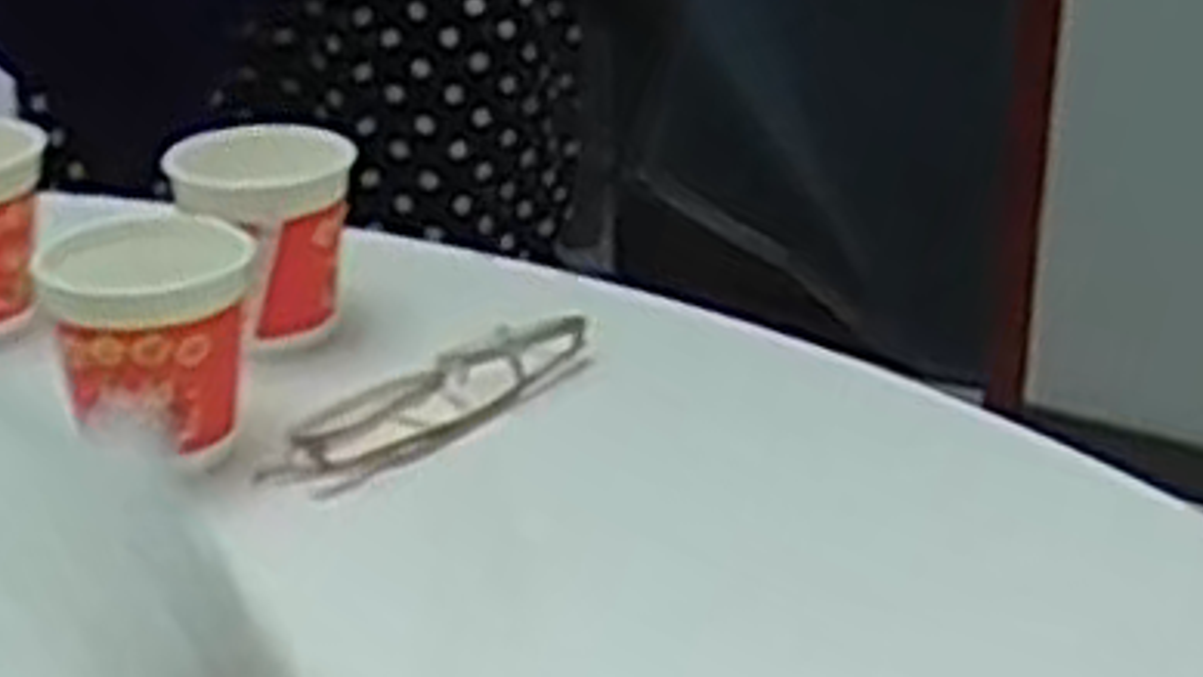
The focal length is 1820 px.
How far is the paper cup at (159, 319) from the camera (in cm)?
61.5
